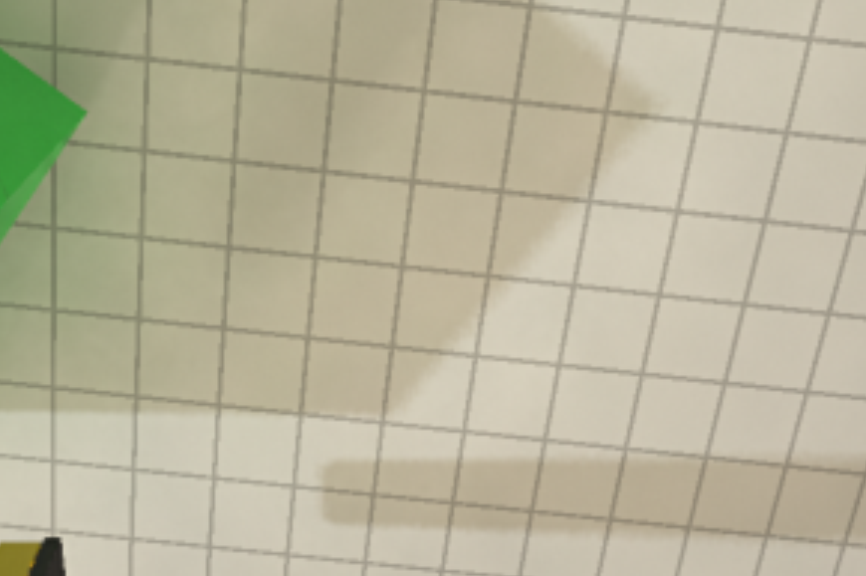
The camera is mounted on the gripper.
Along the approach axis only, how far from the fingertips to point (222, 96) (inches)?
0.7 inches ahead.

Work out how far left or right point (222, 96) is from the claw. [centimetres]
It comes to 3.1 centimetres left.

